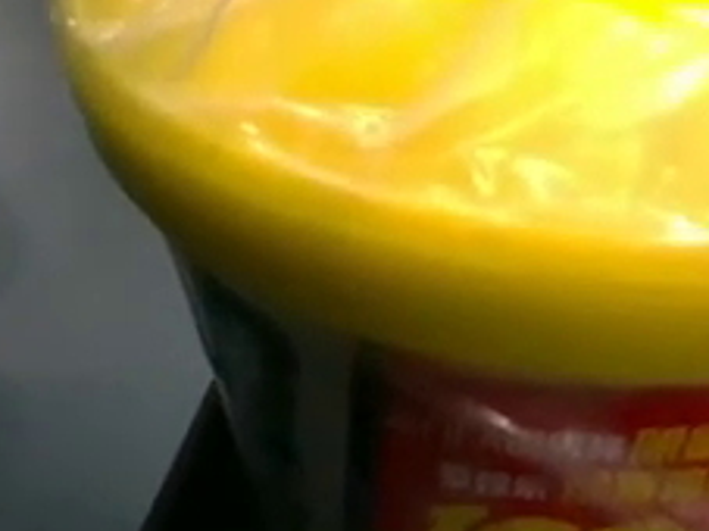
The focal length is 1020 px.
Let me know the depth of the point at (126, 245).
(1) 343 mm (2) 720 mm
1
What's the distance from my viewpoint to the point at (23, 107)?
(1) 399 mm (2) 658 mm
1
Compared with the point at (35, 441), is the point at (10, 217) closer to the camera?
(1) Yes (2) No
2
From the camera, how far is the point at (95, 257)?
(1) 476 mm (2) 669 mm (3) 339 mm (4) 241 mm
3
